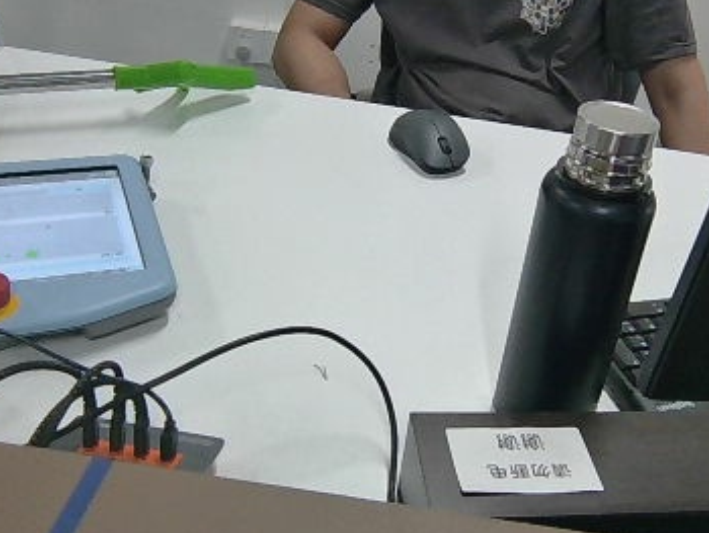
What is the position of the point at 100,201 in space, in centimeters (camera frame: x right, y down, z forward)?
(-20.4, -5.3, 77.3)

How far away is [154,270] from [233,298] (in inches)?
2.66

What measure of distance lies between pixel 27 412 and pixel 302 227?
0.975 ft

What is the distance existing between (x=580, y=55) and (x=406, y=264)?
62.6 cm

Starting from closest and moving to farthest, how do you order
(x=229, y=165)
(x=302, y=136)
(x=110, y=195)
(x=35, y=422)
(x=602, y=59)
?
(x=35, y=422), (x=110, y=195), (x=229, y=165), (x=302, y=136), (x=602, y=59)

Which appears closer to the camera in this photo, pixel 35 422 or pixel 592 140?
pixel 592 140

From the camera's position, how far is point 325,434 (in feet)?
2.027

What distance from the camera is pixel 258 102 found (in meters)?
1.040

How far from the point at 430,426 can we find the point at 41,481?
8.21 inches

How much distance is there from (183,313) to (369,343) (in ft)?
0.462

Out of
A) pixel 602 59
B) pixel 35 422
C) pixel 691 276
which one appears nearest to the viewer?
pixel 691 276

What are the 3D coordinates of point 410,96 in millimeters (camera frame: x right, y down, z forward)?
(81, -246, 1345)

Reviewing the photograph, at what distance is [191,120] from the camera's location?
0.985 meters

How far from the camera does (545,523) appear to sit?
19.09 inches

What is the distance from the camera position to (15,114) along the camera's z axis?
3.147ft

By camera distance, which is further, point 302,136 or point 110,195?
point 302,136

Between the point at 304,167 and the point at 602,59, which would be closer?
the point at 304,167

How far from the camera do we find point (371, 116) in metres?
1.037

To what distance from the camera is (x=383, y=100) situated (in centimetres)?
142.5

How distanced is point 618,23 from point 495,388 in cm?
76.1

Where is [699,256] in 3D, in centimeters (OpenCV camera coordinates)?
(15.6, -0.5, 41.2)

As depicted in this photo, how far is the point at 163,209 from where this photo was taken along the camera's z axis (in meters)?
0.833

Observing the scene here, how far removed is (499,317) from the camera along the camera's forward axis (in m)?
0.744
